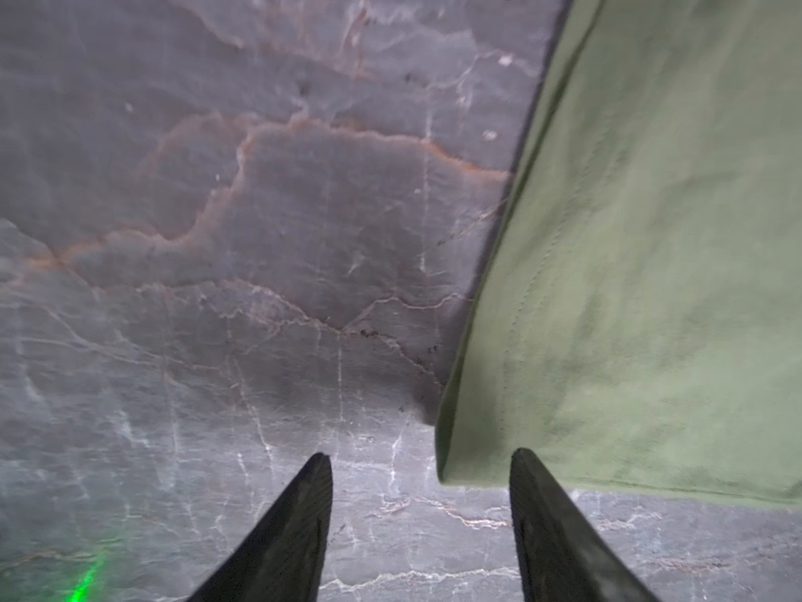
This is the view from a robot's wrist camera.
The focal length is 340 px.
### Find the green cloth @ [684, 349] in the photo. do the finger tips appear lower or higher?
Lower.

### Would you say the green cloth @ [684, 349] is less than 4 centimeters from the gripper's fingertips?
No.

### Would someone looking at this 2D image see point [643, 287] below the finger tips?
No.

